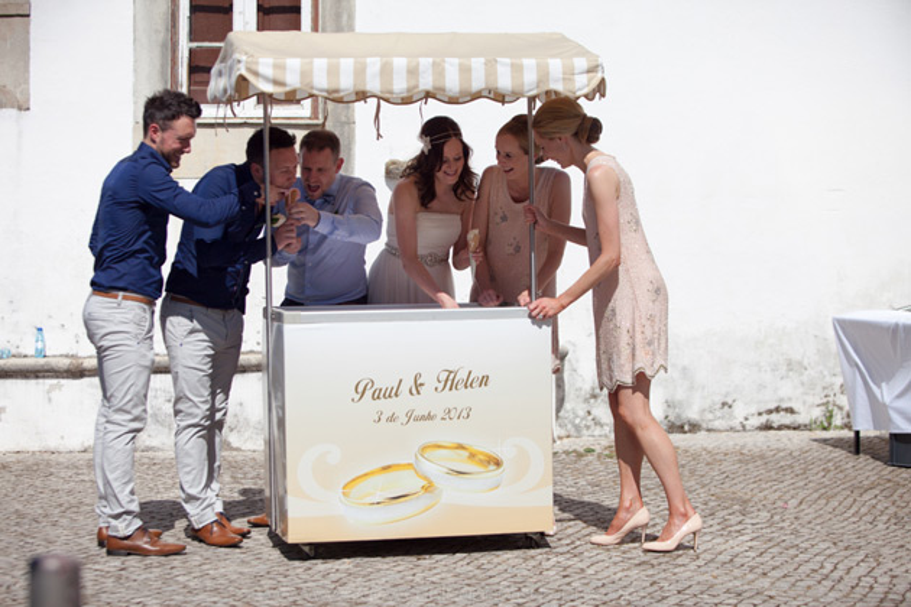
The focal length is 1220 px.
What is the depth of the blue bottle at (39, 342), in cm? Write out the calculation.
Endpoints: (41, 326), (39, 357)
Physical size ≈ 21.9 cm
Apparent size = √((41 − 39)² + (357 − 326)²) = 31 px
Depth = focal length × physical size ÷ apparent size = 1220 × 21.9 ÷ 31 = 861.9 cm
